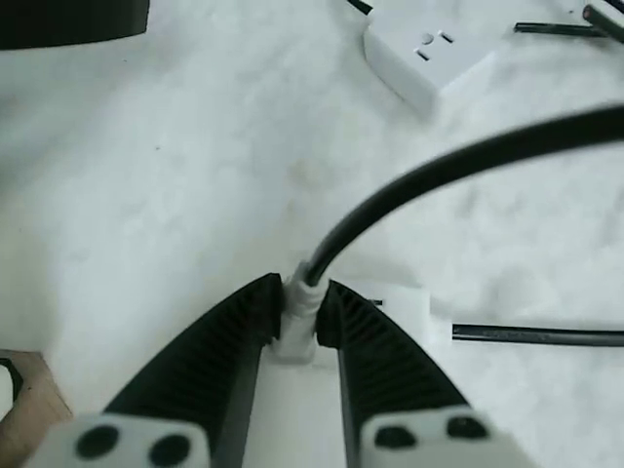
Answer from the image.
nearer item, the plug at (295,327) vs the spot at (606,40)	The plug at (295,327).
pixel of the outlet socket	(429,49)
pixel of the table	(146,195)
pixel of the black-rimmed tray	No black-rimmed tray in view.
